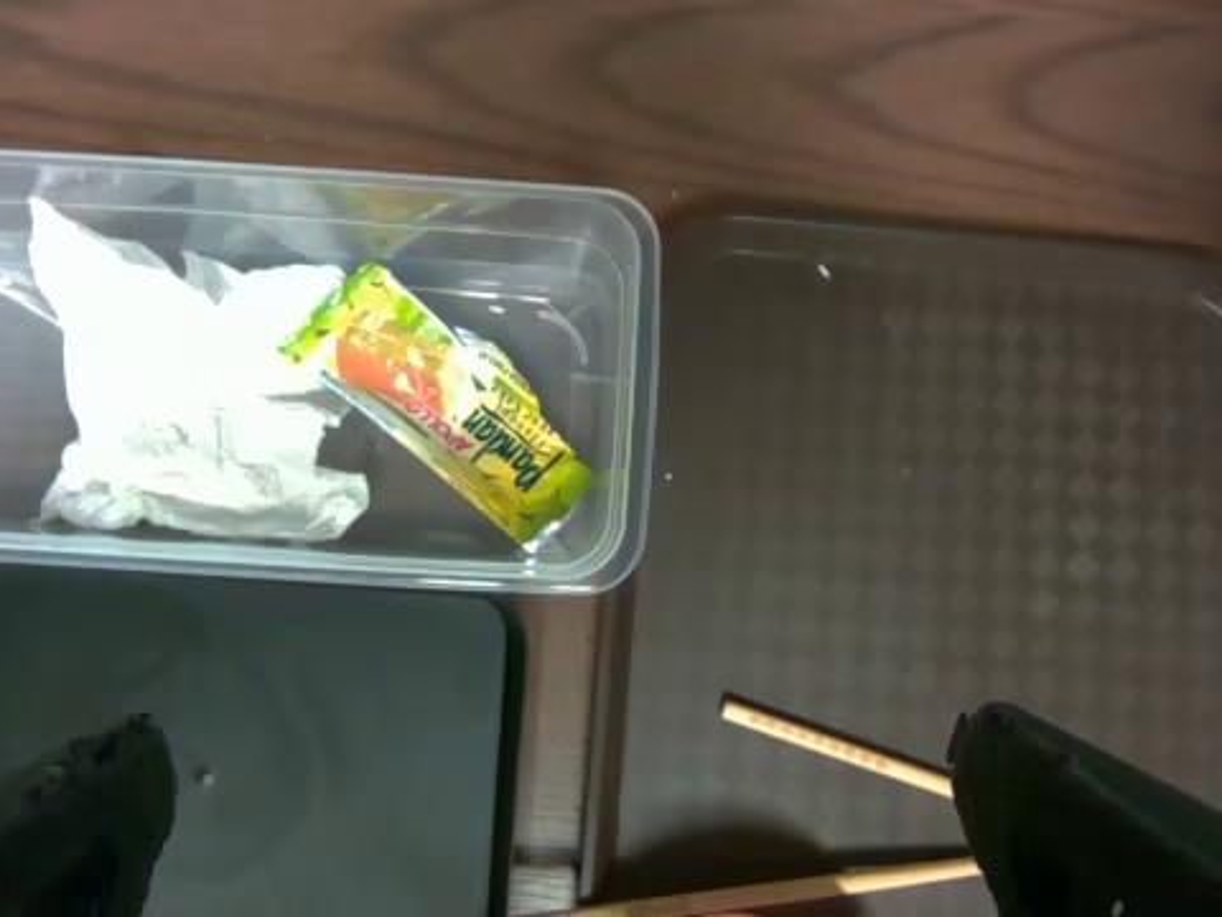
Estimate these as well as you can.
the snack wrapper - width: 2.2 inches
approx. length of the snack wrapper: 5.2 inches
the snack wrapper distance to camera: 13.7 inches
